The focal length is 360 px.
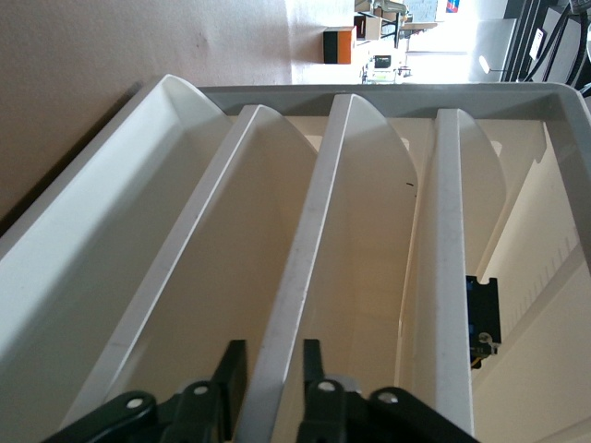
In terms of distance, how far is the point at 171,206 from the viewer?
273mm

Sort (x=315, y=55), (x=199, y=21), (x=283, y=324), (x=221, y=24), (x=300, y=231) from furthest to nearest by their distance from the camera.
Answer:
(x=315, y=55) → (x=221, y=24) → (x=199, y=21) → (x=300, y=231) → (x=283, y=324)

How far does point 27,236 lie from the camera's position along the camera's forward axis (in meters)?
0.17

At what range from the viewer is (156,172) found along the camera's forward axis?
260 mm

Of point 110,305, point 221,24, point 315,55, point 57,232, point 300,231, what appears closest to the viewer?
point 300,231

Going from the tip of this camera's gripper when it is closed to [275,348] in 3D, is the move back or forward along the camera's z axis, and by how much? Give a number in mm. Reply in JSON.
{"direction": "back", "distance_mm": 33}

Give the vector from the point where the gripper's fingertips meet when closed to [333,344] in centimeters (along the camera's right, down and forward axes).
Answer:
(3.7, 2.6, 10.1)

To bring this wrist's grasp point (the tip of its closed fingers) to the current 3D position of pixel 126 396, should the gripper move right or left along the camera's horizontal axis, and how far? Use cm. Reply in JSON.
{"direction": "left", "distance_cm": 4.3}

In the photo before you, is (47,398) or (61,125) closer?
(47,398)

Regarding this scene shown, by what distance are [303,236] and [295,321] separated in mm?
41

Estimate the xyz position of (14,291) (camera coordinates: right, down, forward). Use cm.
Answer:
(-13.7, 3.2, 17.1)

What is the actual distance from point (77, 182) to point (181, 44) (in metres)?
0.17

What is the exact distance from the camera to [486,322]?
167 mm

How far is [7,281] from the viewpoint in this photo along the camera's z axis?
167mm

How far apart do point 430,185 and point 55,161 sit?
213mm

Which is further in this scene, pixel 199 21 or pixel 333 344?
pixel 199 21

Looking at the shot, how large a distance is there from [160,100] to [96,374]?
18.6 cm

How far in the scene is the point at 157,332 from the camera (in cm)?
16.6

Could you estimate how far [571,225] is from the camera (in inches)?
7.12

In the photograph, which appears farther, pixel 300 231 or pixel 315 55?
pixel 315 55

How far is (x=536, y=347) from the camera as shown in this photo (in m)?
0.21

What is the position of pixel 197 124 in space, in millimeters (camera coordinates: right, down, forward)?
(-78, -78, 276)

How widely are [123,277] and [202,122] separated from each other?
127 mm

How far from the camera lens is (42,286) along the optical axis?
0.607 ft

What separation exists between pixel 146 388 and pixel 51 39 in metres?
0.19

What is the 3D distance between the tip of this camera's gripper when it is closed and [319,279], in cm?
4.3

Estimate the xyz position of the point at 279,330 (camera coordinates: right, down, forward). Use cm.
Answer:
(-0.7, 4.0, 13.5)
